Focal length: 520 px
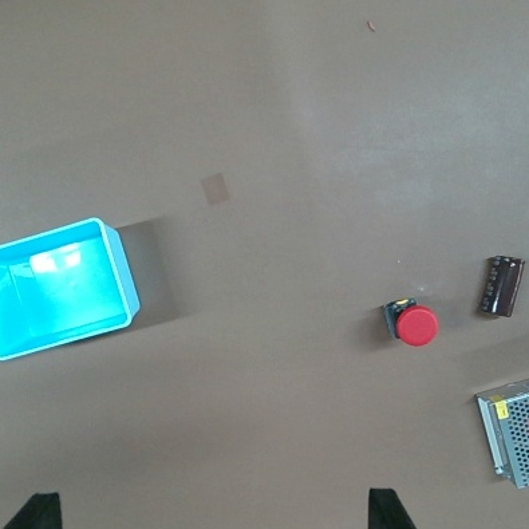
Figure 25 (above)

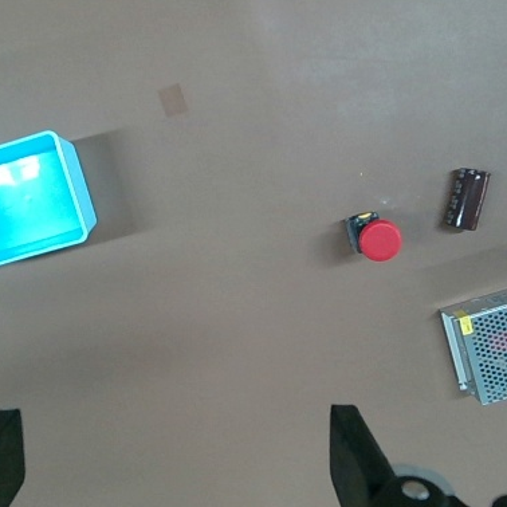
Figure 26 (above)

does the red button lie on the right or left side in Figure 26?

right

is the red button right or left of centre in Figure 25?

right

